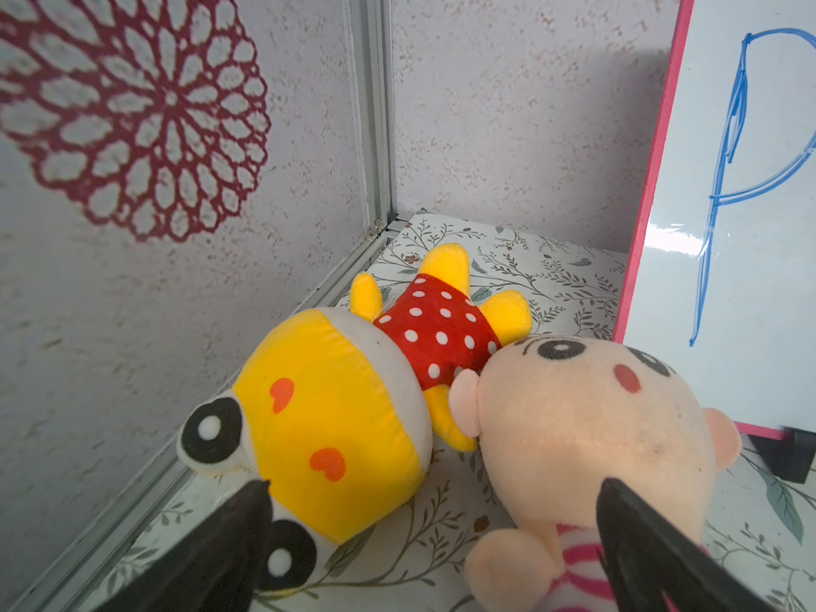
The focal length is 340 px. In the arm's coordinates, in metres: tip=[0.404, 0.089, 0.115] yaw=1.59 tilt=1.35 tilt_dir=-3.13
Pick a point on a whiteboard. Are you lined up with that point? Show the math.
Whiteboard: at (791, 291)
Spot straight below the gripper: (441, 602)
Error right in the image ≈ 0.212 m
Error up in the image ≈ 0.122 m
Image right, in the arm's axes = (cos(yaw), sin(yaw)) = (cos(1.59), sin(1.59)) = (-0.019, 1.000)
Image up, in the arm's axes = (-sin(yaw), cos(yaw)) = (-1.000, -0.019)
Move = error right × image right + error up × image up = 0.212 × (-0.019, 1.000) + 0.122 × (-1.000, -0.019) = (-0.126, 0.210) m
Target = tip + move = (0.404, 0.089) + (-0.126, 0.210) = (0.278, 0.299) m
Length of the move = √((-0.126)² + 0.210²) = 0.245 m
Lined up (within 0.02 m)? 0.245 ≥ 0.02, so no
